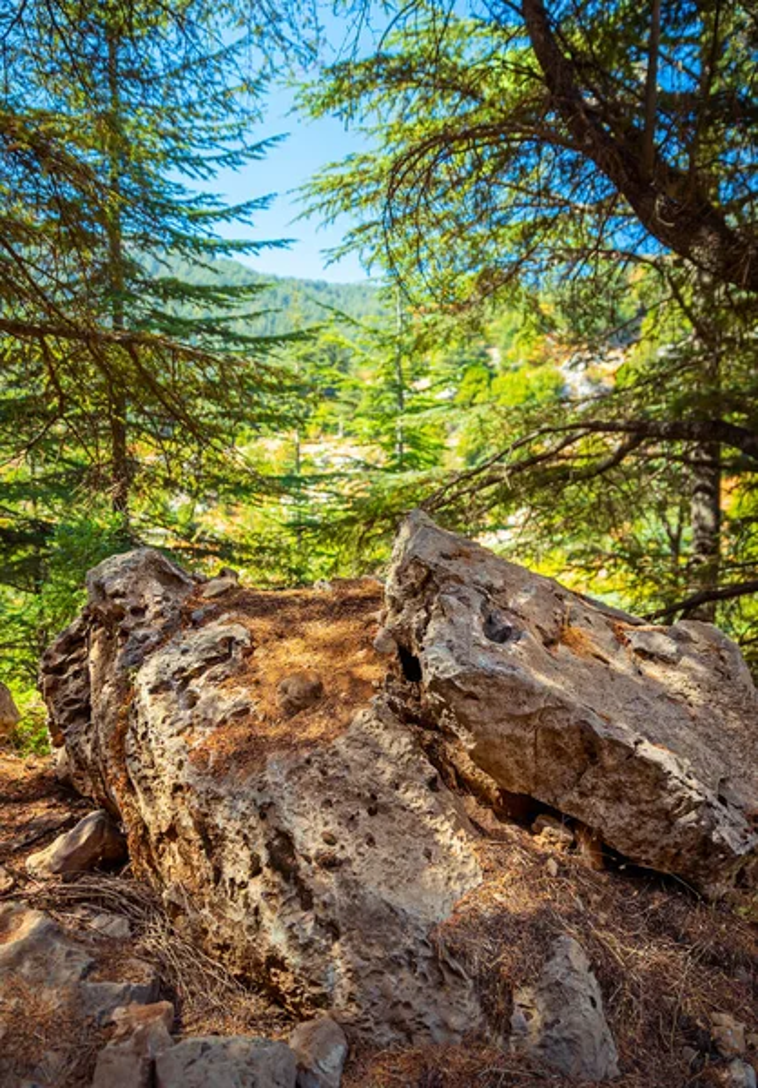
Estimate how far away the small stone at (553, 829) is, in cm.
242.6
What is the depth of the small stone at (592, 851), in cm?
241.6
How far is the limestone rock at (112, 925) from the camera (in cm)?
228.3
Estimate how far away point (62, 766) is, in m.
3.328
